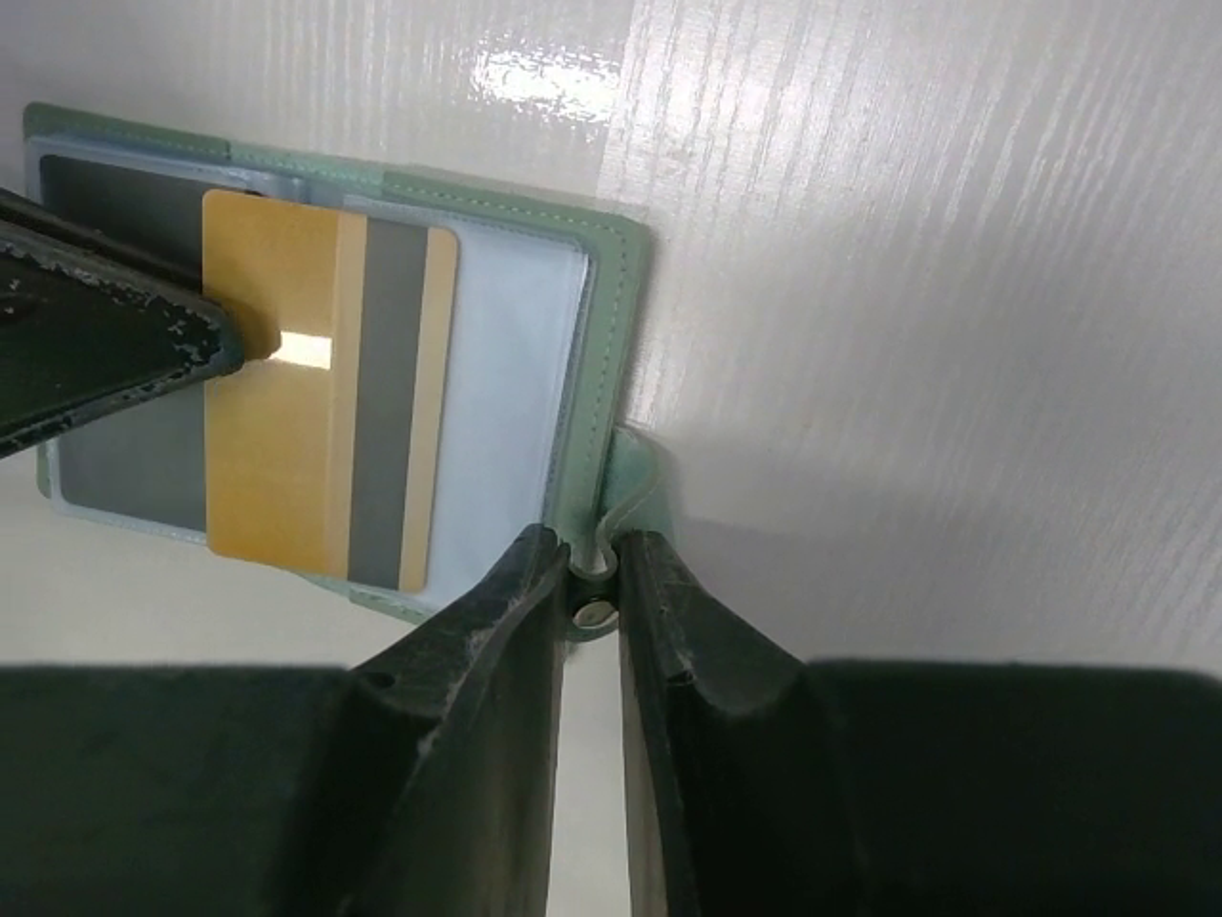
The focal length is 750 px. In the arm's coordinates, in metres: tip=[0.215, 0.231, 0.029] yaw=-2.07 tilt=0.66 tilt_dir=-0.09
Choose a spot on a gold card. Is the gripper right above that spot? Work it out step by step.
Gold card: at (287, 440)
Going straight down, the gripper lands at: (616, 519)
Offset right in the image ≈ -0.077 m
Offset up in the image ≈ 0.015 m
Image right, in the arm's axes = (cos(yaw), sin(yaw)) = (cos(-2.07), sin(-2.07)) = (-0.479, -0.878)
Image up, in the arm's axes = (-sin(yaw), cos(yaw)) = (0.878, -0.479)
Move = offset right × image right + offset up × image up = -0.077 × (-0.479, -0.878) + 0.015 × (0.878, -0.479) = (0.050, 0.060) m
Target = tip + move = (0.215, 0.231) + (0.050, 0.060) = (0.265, 0.291) m
Distance to move = √(0.050² + 0.060²) = 0.078 m
Lined up (within 0.02 m)? 0.078 ≥ 0.02, so no
